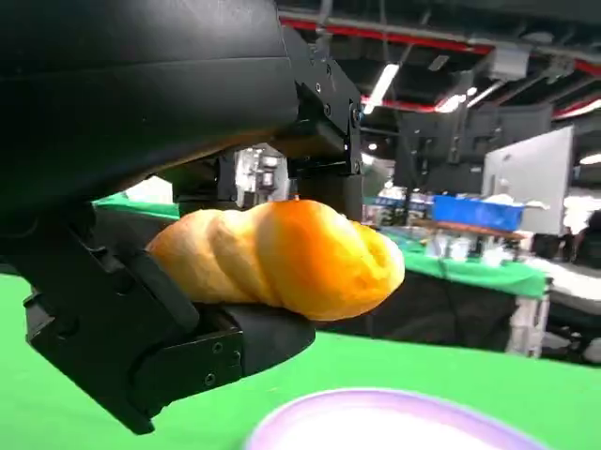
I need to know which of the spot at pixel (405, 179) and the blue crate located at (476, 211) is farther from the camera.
spot at pixel (405, 179)
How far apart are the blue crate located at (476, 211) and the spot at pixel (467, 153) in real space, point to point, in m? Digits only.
1.416
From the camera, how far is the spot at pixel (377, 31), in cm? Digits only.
411.5
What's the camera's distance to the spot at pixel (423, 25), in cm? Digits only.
409.4
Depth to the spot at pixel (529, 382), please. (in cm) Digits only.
41.0
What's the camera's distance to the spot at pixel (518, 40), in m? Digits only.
4.092
